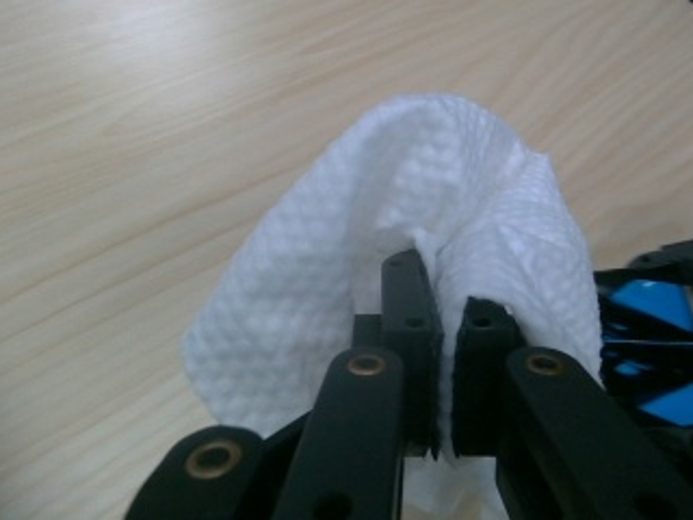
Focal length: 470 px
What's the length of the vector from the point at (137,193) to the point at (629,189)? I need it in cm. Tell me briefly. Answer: Approximately 22.5 centimetres.
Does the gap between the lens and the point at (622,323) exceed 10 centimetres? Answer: Yes.
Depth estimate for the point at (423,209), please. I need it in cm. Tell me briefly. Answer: Around 10.0 centimetres.
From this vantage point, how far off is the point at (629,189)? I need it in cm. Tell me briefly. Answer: 22.5 centimetres.
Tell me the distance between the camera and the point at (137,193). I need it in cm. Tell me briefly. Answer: It's roughly 18.5 centimetres from the lens.
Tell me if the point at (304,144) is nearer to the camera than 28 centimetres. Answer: Yes.
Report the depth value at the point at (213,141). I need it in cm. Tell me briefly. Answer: It's 20.0 centimetres away.
